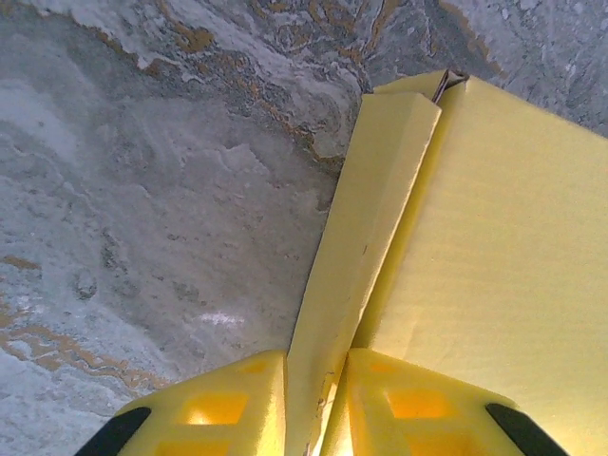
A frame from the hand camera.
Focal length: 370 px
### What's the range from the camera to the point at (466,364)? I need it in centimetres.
I'd say 10.9 centimetres.

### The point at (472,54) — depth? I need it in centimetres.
The depth is 10.8 centimetres.

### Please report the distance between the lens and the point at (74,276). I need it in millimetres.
Depth: 86 millimetres.

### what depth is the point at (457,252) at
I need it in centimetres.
Depth: 9.1 centimetres.

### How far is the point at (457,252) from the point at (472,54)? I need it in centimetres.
Around 6.0 centimetres.

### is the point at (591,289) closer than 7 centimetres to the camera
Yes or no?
no

